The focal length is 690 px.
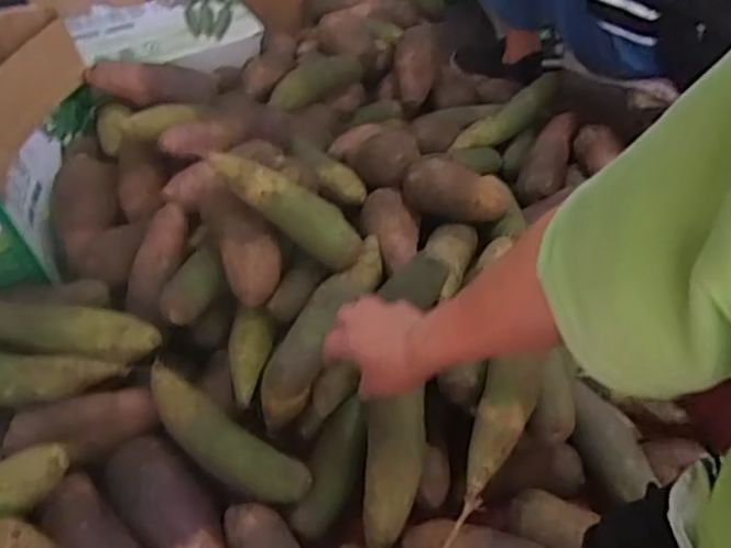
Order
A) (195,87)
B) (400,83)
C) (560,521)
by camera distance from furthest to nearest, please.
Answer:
(400,83) → (195,87) → (560,521)

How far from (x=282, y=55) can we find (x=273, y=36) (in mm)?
49

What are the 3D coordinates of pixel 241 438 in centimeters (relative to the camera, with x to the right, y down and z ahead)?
(-12.5, 16.6, 69.3)

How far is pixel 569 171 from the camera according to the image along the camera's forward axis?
1107 mm

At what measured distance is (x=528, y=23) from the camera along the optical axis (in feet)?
4.620

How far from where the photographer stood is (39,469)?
1.996 feet

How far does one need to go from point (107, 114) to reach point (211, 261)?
14.89 inches

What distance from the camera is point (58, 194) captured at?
2.885 ft

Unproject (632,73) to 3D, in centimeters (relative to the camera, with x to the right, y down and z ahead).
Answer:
(38.0, -28.7, 101.0)

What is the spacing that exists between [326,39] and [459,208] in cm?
55.4

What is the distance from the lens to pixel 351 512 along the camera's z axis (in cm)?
71.8

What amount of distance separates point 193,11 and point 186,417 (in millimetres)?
919

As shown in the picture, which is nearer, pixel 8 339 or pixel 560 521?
pixel 560 521

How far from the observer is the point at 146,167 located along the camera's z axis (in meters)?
0.949

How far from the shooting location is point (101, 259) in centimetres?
80.4

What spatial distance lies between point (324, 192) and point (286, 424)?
1.022ft

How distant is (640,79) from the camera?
101.2cm

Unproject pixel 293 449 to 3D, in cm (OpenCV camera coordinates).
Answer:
(-8.0, 19.3, 75.9)

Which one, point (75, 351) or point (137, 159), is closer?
point (75, 351)

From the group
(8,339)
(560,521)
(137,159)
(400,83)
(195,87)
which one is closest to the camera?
(560,521)

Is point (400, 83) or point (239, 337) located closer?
point (239, 337)

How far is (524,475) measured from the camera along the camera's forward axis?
2.425 feet

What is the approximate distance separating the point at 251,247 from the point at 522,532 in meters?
0.398
